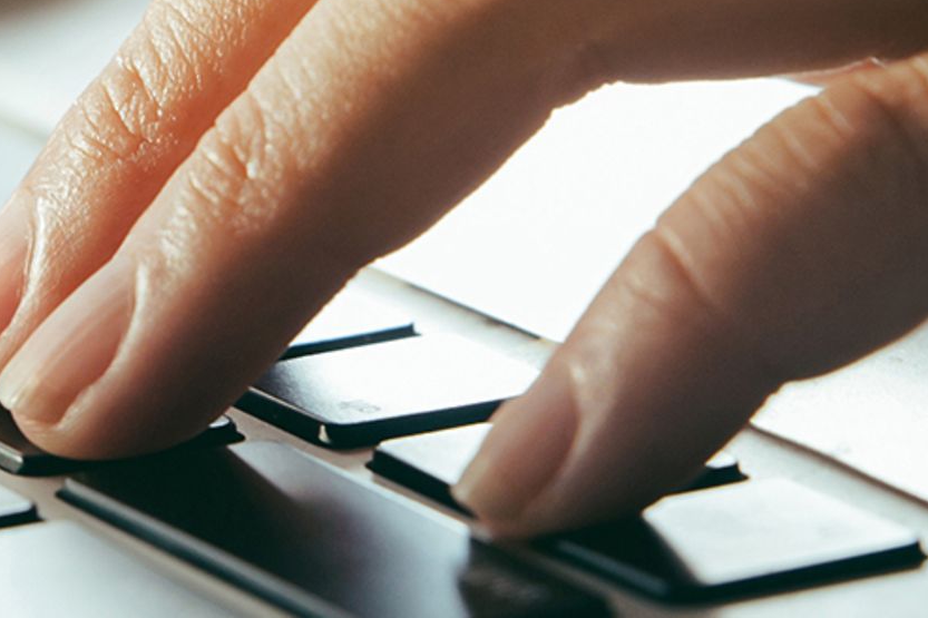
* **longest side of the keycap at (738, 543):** 2 cm
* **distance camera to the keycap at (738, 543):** 17 cm
